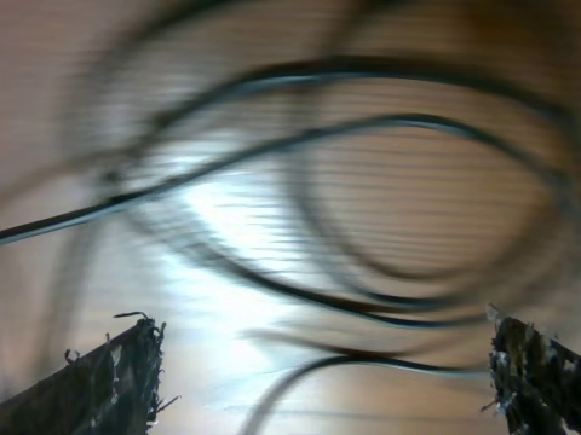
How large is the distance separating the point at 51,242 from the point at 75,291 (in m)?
0.03

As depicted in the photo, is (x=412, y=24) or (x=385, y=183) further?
(x=385, y=183)

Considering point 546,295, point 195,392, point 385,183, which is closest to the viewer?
point 385,183

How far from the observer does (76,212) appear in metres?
0.17

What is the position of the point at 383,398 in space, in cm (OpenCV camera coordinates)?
(5.2, 10.1, 21.7)

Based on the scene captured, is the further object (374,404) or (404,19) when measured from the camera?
(374,404)

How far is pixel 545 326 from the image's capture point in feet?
0.63

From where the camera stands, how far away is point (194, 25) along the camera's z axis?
0.439 feet

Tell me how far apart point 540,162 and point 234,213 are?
128mm

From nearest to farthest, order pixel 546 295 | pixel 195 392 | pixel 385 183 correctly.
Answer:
pixel 385 183, pixel 546 295, pixel 195 392

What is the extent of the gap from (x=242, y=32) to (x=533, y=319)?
0.19m

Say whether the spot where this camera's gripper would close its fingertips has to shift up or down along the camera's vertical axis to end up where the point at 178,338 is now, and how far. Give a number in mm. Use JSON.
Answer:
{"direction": "down", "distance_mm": 25}

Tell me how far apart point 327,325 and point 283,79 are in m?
0.12

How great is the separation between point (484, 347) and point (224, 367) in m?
0.14

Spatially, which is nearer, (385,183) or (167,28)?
(167,28)

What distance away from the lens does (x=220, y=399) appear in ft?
0.71

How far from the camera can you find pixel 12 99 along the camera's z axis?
0.15 m

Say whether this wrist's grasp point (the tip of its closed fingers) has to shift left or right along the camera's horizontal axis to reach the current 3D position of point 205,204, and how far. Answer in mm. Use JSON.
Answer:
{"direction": "left", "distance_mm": 41}

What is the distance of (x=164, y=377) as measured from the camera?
0.21 m

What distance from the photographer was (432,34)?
133mm

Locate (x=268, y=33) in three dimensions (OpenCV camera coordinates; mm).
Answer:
(-7, -63, 134)

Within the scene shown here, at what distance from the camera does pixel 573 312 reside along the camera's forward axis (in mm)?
188

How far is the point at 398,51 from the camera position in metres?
0.14

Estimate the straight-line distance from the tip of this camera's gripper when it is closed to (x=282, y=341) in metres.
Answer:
0.11

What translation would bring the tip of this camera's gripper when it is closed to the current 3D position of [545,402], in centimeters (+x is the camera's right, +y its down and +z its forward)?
(4.1, 0.0, -2.5)

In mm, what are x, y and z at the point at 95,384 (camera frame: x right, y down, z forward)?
(-38, 33, 80)

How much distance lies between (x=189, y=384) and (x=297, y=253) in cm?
10.0
